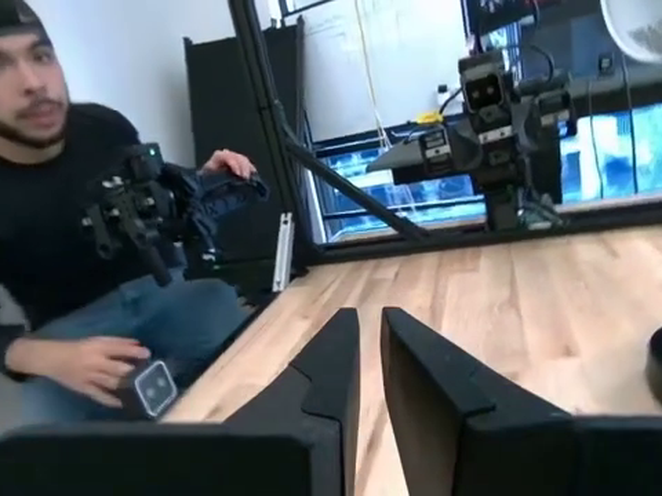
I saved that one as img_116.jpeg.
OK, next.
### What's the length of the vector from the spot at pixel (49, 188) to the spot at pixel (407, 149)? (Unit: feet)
about 2.8 ft

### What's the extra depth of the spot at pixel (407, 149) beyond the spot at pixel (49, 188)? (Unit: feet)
about 1.6 ft

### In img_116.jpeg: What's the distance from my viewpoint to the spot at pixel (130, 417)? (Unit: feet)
about 1.5 ft

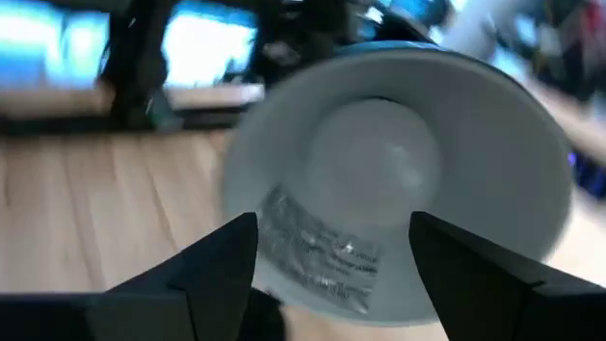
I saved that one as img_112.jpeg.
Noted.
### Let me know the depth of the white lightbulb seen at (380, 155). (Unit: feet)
about 0.6 ft

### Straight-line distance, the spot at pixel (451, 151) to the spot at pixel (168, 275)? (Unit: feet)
about 0.5 ft

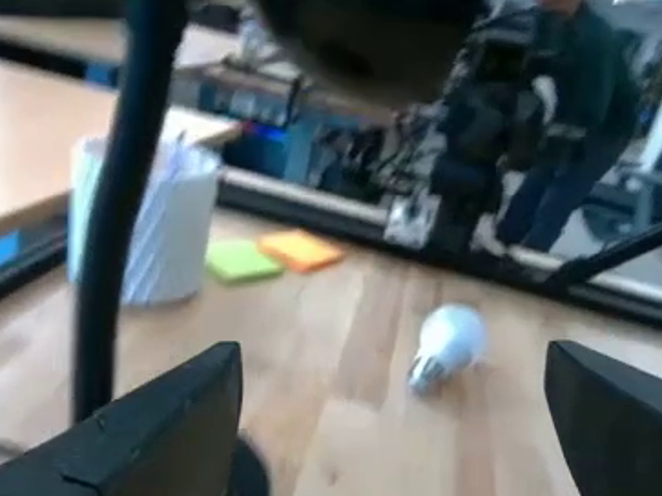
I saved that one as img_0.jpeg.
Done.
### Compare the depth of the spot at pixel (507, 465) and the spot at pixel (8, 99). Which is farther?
the spot at pixel (8, 99)

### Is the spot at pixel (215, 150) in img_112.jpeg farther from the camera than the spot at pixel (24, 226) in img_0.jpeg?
no

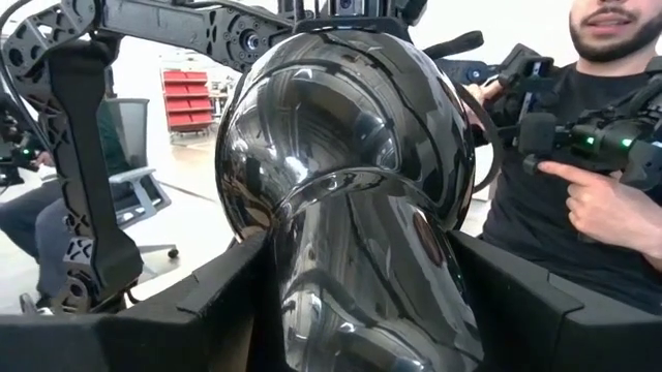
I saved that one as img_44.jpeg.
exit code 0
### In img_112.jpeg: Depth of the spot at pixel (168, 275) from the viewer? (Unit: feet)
about 0.2 ft

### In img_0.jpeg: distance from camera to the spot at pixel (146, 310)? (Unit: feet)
about 1.7 ft

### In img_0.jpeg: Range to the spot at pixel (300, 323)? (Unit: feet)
about 1.8 ft

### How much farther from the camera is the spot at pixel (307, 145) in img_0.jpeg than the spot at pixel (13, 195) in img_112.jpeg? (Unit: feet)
6.1 ft

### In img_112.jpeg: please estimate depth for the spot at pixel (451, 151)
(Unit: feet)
about 0.6 ft

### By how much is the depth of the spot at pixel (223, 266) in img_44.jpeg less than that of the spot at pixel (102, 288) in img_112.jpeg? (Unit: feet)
0.9 ft

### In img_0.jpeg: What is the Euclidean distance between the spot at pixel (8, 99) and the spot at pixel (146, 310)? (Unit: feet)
about 2.8 ft

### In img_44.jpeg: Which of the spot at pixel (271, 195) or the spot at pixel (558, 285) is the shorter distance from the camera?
the spot at pixel (558, 285)

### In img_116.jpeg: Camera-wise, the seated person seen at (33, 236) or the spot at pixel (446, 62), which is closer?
the seated person seen at (33, 236)

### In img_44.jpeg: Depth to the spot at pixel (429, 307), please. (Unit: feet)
about 0.2 ft

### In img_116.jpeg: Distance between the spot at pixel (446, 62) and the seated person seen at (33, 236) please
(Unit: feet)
about 9.2 ft

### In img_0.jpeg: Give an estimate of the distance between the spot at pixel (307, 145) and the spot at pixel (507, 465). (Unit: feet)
about 6.3 ft

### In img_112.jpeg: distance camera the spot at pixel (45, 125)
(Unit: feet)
about 1.6 ft

